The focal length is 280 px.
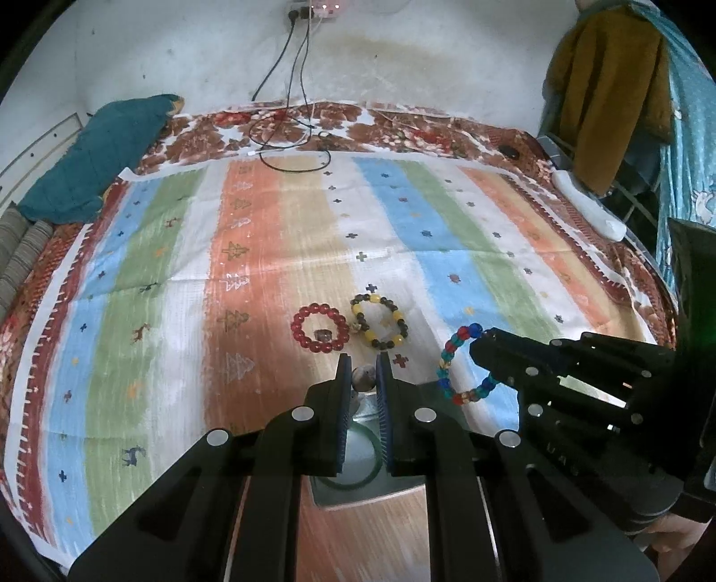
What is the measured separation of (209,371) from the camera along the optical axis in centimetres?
26.3

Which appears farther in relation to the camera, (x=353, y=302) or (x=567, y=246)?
(x=567, y=246)

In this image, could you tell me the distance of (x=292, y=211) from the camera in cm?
47.7

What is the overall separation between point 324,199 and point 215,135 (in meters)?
0.50

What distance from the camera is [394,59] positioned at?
0.74 meters

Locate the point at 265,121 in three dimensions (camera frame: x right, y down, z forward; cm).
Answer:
(-31.8, -56.6, 72.6)

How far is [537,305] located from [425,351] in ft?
0.84

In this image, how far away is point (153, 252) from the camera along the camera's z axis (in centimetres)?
36.3

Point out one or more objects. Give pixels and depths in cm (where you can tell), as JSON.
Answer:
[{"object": "green glass holder", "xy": [355, 456]}, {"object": "yellow-and-dark bead bracelet", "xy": [379, 322]}, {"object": "teal pillow", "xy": [98, 156]}, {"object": "multicolour bead bracelet", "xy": [456, 363]}, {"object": "red bead bracelet", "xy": [320, 326]}, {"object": "striped cloth", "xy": [268, 250], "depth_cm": 40.4}]

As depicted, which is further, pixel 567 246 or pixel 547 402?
pixel 567 246

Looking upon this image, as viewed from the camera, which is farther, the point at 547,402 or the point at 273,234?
the point at 273,234

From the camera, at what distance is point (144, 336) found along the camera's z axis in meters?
0.27

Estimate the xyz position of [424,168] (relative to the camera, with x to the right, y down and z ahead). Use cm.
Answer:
(17.5, -35.9, 70.4)

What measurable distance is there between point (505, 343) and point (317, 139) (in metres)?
0.78

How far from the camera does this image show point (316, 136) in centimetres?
72.1

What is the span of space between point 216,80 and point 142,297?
0.86 meters

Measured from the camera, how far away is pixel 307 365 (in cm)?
29.8

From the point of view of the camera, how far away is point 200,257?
1.214ft
